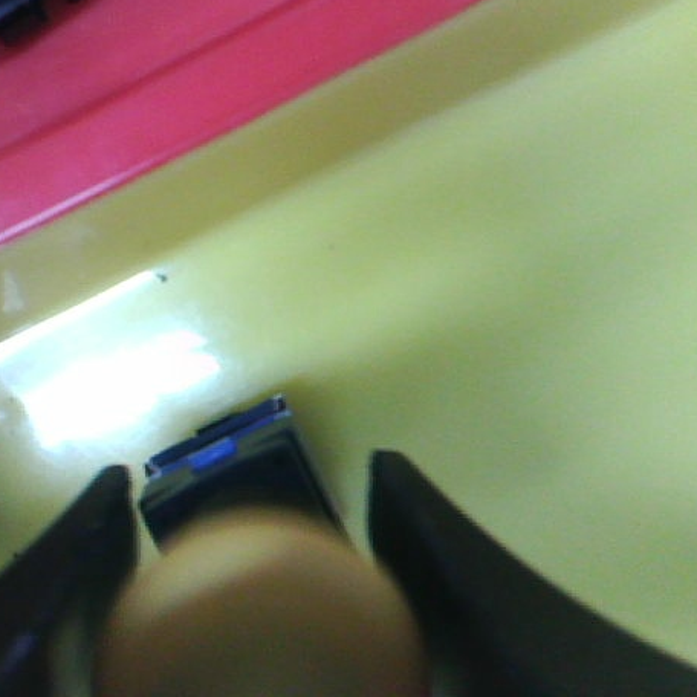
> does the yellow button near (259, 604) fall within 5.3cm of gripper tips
yes
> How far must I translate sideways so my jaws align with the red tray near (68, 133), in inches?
For the red tray near (68, 133): 1.3in left.
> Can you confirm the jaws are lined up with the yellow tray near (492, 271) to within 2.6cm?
no
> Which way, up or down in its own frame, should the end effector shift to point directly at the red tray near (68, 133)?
It's up in the gripper's frame.
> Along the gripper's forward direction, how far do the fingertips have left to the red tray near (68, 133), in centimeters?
About 3.7cm, forward only.
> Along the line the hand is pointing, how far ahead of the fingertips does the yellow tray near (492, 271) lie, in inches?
Around 2.2in to go.
